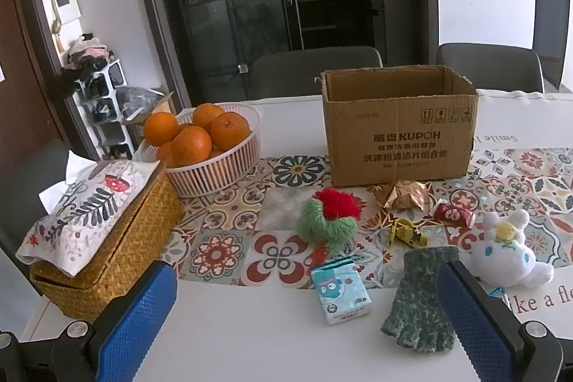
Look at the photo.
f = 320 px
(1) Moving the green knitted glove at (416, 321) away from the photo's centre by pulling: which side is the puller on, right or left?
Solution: Right
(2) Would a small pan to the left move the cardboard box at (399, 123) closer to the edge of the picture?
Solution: Yes
